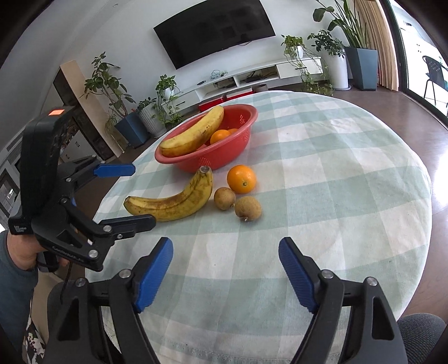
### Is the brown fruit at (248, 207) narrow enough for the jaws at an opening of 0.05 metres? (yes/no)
Yes

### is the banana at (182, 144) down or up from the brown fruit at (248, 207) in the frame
Up

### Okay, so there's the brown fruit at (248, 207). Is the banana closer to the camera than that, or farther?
Farther

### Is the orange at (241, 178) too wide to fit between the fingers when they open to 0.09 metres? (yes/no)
No

